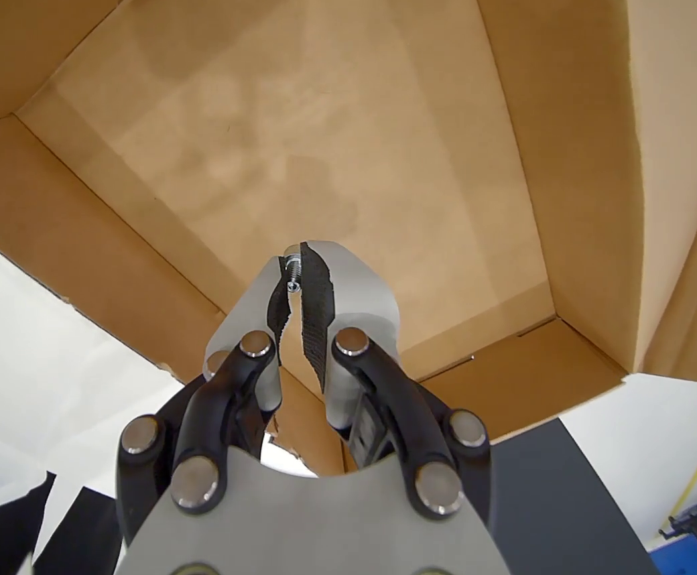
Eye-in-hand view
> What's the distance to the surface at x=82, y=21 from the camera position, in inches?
Around 3.9 in.
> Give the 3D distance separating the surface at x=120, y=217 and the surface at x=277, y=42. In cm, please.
roughly 11.7 cm
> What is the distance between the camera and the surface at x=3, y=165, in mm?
Its depth is about 109 mm.
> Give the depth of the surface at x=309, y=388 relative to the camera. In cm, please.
It's about 26.1 cm away.
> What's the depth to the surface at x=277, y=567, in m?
0.051 m.
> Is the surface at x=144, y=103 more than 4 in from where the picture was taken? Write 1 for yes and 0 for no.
1
